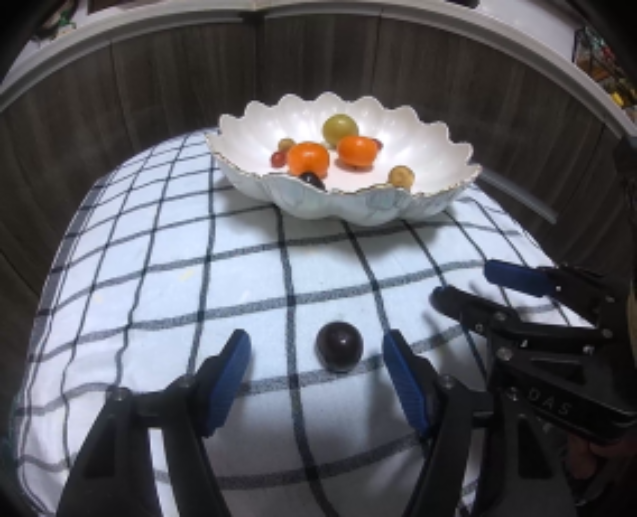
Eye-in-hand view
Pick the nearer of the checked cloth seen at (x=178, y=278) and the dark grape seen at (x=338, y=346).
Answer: dark grape
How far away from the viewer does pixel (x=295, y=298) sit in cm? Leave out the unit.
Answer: 16.4
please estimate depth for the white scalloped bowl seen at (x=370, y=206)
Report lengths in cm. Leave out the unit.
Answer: 15.2
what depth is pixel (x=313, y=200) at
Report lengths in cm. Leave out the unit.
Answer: 15.3
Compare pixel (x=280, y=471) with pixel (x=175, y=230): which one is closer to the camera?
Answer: pixel (x=280, y=471)
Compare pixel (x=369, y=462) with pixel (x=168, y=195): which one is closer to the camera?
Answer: pixel (x=369, y=462)
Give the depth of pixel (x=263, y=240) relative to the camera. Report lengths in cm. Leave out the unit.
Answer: 19.8
